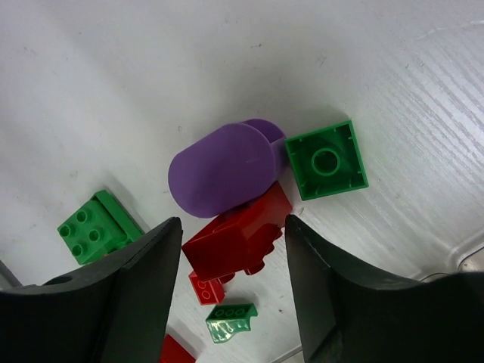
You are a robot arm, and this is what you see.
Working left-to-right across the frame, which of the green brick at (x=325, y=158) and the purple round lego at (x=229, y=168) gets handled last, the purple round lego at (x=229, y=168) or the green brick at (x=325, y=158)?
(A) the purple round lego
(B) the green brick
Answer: B
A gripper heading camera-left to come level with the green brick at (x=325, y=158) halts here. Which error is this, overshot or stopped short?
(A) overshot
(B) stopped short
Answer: A
